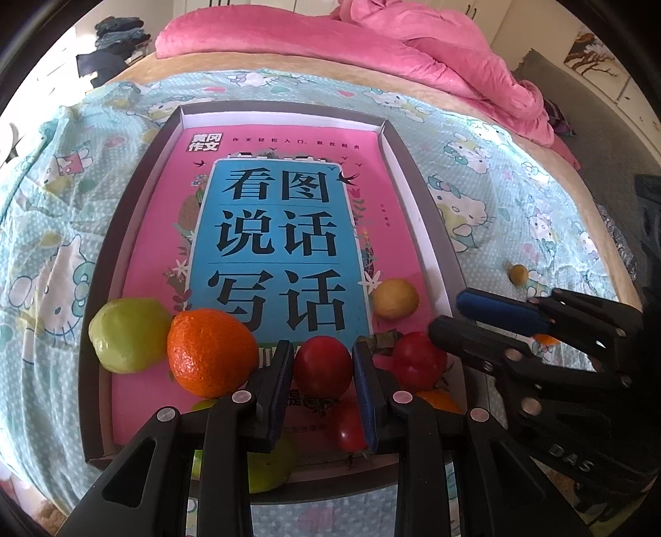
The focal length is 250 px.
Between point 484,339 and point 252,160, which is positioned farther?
point 252,160

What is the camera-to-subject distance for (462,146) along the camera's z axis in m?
0.330

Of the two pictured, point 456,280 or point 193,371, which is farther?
point 456,280

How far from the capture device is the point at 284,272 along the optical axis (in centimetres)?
15.7

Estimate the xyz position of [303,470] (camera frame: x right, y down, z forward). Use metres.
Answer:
(-0.011, 0.096, 0.104)

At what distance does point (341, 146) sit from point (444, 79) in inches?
23.17

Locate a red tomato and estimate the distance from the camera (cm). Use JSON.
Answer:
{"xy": [322, 366], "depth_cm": 10.8}

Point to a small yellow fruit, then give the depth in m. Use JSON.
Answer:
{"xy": [395, 298], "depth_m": 0.146}

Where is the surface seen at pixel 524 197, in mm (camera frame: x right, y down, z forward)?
(335, -144, 314)

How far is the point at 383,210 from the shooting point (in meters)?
0.202

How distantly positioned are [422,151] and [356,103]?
0.136 meters

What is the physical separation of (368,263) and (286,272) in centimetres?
5.6

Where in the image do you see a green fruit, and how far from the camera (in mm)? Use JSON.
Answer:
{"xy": [126, 335], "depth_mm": 88}

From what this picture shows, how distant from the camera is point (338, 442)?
10.6cm

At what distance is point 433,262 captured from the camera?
0.176 meters

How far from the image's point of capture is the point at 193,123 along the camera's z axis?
20.0 centimetres

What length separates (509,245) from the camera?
242mm

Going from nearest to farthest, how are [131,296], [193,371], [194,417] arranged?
[194,417]
[193,371]
[131,296]

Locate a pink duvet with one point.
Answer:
(413, 46)

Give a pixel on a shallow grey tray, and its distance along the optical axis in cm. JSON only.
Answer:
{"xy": [417, 174], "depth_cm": 19.5}

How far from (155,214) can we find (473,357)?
218mm

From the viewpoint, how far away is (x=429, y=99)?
41.0cm
